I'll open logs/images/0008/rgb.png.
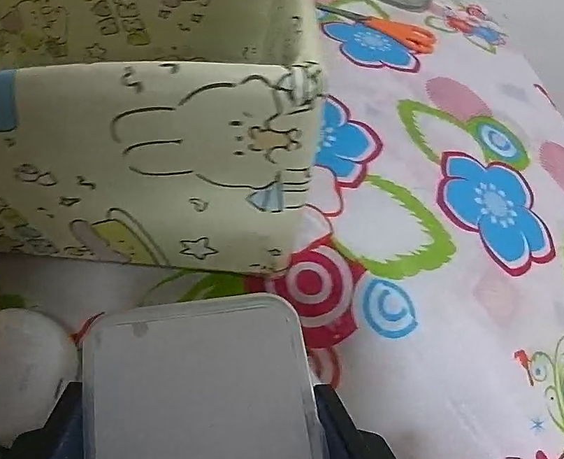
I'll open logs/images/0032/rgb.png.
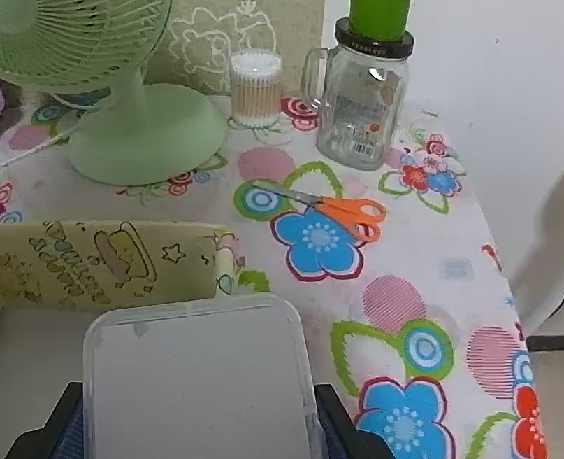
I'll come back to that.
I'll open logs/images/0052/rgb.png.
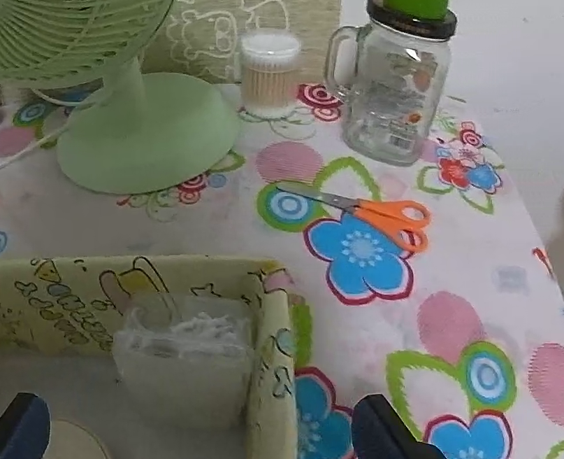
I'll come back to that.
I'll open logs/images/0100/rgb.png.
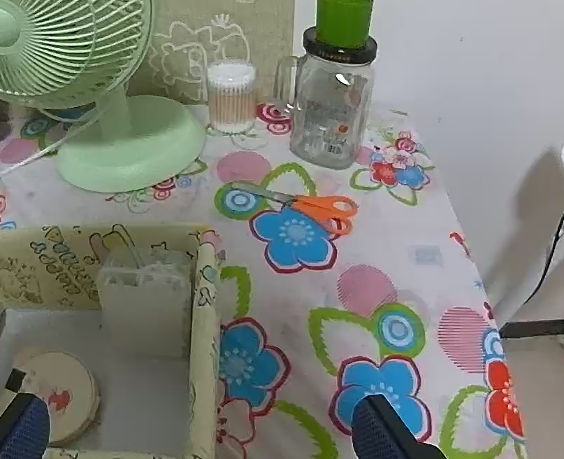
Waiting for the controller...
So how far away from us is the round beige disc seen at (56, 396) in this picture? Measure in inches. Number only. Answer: 10.0
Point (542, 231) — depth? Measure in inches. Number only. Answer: 31.6
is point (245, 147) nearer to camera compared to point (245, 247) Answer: No.
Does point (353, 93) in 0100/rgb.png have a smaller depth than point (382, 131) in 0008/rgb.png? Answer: No.
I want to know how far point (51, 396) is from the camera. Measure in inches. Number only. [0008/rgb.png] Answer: 4.8
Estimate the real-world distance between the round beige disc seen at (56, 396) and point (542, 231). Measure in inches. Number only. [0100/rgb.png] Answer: 36.0
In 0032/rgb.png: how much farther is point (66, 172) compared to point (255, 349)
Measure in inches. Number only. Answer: 12.1
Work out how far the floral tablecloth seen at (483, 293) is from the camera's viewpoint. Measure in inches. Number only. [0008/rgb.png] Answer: 7.5
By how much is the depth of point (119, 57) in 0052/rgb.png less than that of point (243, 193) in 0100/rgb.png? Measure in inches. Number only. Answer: 7.6
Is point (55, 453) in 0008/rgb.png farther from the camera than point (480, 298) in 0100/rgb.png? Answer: No.
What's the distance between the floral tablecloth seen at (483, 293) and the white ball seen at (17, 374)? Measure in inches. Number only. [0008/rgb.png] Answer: 7.9
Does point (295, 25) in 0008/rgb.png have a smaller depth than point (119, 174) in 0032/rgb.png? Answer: Yes.
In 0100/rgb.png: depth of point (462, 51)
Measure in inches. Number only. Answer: 20.7
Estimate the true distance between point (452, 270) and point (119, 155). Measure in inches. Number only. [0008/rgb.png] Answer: 6.2
